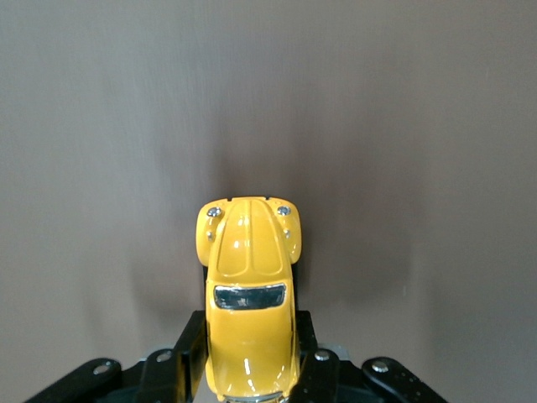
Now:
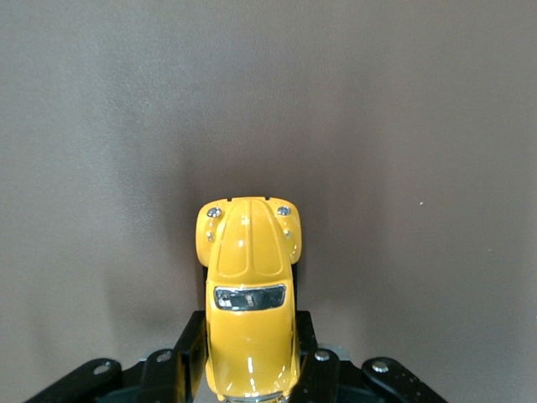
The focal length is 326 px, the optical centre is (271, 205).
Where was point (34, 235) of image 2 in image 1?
[35, 333]
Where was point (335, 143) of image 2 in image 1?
[315, 241]
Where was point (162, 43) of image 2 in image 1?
[144, 159]
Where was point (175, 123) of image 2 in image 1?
[159, 231]
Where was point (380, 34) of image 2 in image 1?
[360, 134]
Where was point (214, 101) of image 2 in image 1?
[194, 208]
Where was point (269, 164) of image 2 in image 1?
hidden
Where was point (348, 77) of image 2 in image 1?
[327, 178]
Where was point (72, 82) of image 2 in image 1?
[64, 199]
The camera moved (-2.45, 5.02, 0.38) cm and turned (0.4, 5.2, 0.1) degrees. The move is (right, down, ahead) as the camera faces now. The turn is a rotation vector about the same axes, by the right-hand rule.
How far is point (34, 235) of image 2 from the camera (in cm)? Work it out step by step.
Same point in image 1: (35, 333)
Lens distortion: small
Without the rotation = (35, 333) rotated by (-0.4, -5.2, -0.1) degrees = (-14, 346)
Parallax in y = 346 - 235 = 111 px
Pixels from centre = 346 - 205 = 141 px
Depth = (focal length * move down - pixels from centre * move ahead) / parallax = (326 * 5.02 - 141 * 0.38) / 111 = (1636.52 - 53.58) / 111 = 1582.94 / 111 = 14.3 cm
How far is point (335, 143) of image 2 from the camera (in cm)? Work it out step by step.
Same point in image 1: (315, 241)
Lens distortion: small
Without the rotation = (315, 241) rotated by (-0.4, -5.2, -0.1) degrees = (285, 243)
Parallax in y = 243 - 143 = 100 px
Pixels from centre = 243 - 205 = 38 px
Depth = (focal length * move down - pixels from centre * move ahead) / parallax = (326 * 5.02 - 38 * 0.38) / 100 = (1636.52 - 14.44) / 100 = 1622.08 / 100 = 16.2 cm
